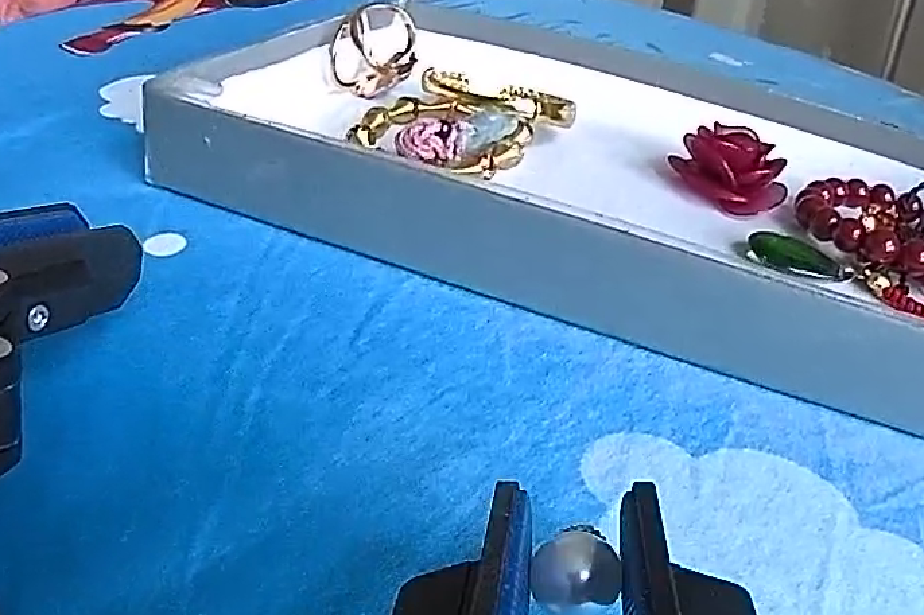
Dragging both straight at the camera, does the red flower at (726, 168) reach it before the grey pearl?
no
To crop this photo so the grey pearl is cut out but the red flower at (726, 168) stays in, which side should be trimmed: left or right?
left
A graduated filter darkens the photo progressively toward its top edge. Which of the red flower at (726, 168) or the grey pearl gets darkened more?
the red flower
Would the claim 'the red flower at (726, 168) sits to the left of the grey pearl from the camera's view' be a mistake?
yes
